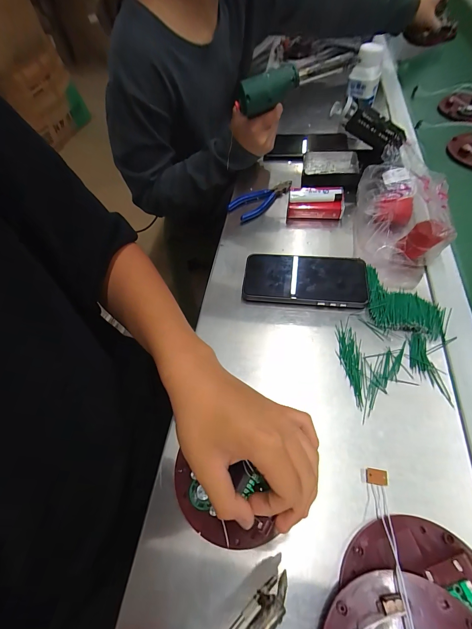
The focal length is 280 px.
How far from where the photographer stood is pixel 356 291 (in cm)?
36.4

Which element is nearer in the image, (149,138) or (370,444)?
(370,444)

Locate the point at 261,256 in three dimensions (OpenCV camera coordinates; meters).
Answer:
(0.037, -0.084, 0.414)

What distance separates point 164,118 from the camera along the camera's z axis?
52.7 centimetres

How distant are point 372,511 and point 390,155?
478mm

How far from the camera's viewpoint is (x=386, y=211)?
0.379m

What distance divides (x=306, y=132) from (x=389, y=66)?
1.438 feet

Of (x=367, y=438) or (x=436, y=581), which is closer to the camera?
(x=436, y=581)

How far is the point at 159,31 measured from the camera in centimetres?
45.1

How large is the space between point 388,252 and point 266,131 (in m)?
0.289

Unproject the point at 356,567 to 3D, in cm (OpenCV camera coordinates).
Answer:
(9.8, 20.7, 23.1)

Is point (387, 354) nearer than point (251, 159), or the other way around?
point (387, 354)

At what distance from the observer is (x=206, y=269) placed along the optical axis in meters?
0.994

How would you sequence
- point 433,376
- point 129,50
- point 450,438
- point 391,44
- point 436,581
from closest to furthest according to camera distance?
point 436,581 → point 450,438 → point 433,376 → point 129,50 → point 391,44

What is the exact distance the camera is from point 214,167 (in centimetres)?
56.0

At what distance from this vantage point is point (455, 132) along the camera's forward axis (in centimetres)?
52.7

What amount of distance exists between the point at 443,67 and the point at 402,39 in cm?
12.8

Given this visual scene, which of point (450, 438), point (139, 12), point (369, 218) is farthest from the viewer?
point (139, 12)

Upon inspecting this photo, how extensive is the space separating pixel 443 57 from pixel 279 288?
35.36 inches

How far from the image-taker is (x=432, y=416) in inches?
11.48

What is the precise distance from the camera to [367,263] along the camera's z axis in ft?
1.309

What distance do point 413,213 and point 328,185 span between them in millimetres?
141

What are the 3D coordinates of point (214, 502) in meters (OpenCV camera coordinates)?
(-0.017, 0.147, 0.223)
